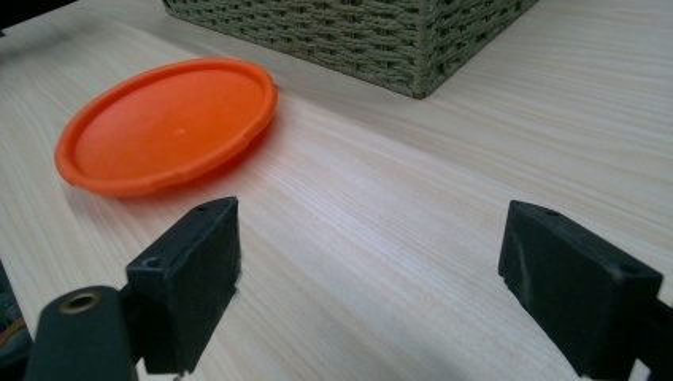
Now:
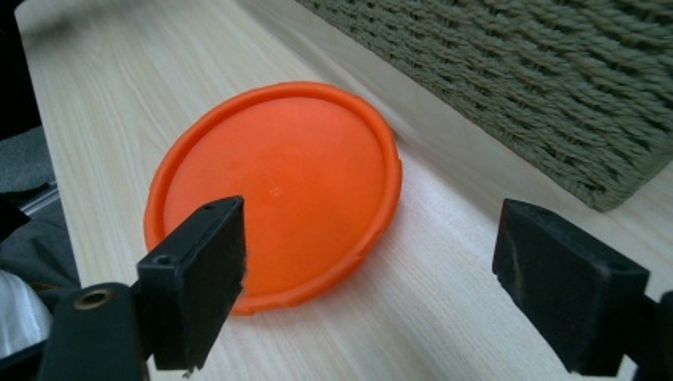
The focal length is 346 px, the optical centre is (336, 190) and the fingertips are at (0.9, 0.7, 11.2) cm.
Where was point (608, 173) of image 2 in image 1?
[409, 62]
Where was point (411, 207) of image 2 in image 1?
[289, 120]
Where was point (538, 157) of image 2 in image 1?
[375, 74]
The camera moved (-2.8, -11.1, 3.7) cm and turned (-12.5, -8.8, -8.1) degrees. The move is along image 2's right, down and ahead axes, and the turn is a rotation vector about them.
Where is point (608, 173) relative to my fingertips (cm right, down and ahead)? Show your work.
In image 1: (409, 62)
Lens distortion: small
Corrected for the turn = (409, 62) rotated by (12.5, 8.8, 8.1) degrees = (506, -25)
Shift in y = -25 - 173 = -198 px
Pixels from centre = -25 - 190 = -215 px
Depth = (focal length * move down - pixels from centre * move ahead) / shift = (346 * (-11.1) - (-215) * 3.7) / (-198) = (-3840.6 - (-795.5)) / (-198) = -3045.1 / (-198) = 15.4 cm
Right of the camera: about 12.3 cm
Down from the camera: about -0.7 cm
Offset = (right, down, depth) - fingertips = (12.3, -0.7, 15.4) - (0.9, 0.7, 11.2) = (11.4, -1.4, 4.2) cm
If I closed now, would that point be between the fingertips? no
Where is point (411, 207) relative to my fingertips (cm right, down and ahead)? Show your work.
In image 1: (289, 120)
Lens distortion: small
Corrected for the turn = (289, 120) rotated by (12.5, 8.8, 8.1) degrees = (358, 35)
Shift in y = 35 - 207 = -172 px
Pixels from centre = 35 - 190 = -155 px
Depth = (focal length * move down - pixels from centre * move ahead) / shift = (346 * (-11.1) - (-155) * 3.7) / (-172) = (-3840.6 - (-573.5)) / (-172) = -3267.1 / (-172) = 19.0 cm
Right of the camera = (x - centre x) * depth / focal length = (411 - 336) * 19.0 / 346 = 4.1 cm
Down from the camera = (y - centre y) * depth / focal length = (207 - 190) * 19.0 / 346 = 0.9 cm
Offset = (right, down, depth) - fingertips = (4.1, 0.9, 19.0) - (0.9, 0.7, 11.2) = (3.2, 0.2, 7.8) cm
If I closed now, would that point be between the fingertips? no
